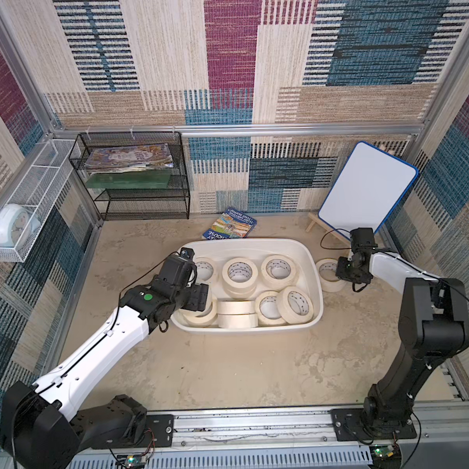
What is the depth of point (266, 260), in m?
1.003
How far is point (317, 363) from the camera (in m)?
0.855
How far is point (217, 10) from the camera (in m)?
0.727
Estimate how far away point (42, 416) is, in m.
0.385
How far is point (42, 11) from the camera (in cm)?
72.6
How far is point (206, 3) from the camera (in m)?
0.718
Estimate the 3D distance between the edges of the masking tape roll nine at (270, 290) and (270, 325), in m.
0.113
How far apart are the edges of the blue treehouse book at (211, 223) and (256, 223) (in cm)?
17.8
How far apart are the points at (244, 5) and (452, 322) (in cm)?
82.2
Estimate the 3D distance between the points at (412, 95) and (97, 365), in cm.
110.1
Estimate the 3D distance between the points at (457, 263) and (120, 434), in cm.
98.6
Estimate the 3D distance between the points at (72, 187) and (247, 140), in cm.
66.3
